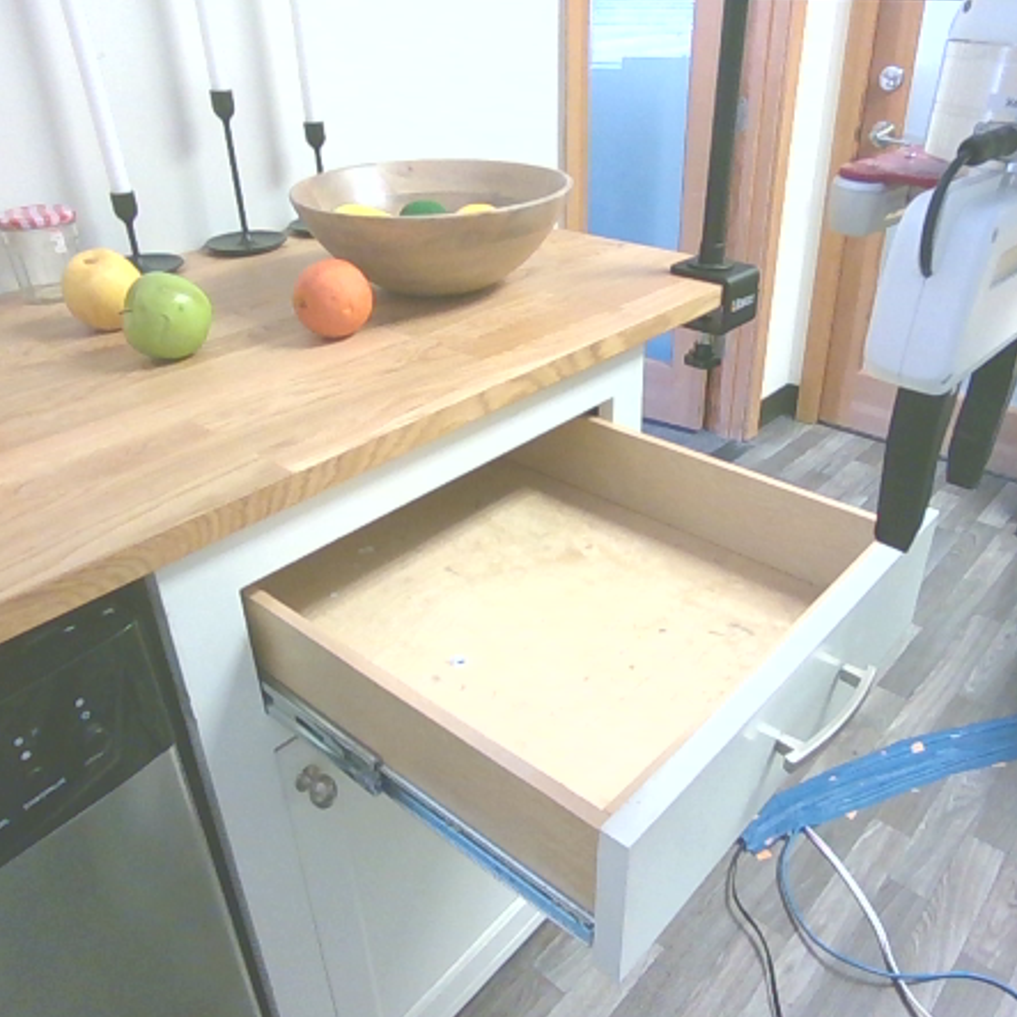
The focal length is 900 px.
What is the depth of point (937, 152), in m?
0.386
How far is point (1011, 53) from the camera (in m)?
0.348
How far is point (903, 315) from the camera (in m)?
0.354
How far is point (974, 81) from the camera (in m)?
0.362
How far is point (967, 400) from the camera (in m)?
0.485
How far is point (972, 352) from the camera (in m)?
0.370
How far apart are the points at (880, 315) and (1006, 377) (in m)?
0.153
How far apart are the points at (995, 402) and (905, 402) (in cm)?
10.4
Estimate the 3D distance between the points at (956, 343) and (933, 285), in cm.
2.4
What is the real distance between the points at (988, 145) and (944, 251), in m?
0.044
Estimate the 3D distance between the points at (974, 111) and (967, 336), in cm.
9.3
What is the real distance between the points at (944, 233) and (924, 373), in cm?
5.4
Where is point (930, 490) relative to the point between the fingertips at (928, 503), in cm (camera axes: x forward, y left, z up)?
-5.1, 2.1, 0.8
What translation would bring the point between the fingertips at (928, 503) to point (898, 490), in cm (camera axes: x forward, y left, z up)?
-4.6, 3.5, 0.8
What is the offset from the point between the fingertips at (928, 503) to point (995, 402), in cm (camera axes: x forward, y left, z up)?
-0.1, -3.5, 5.4
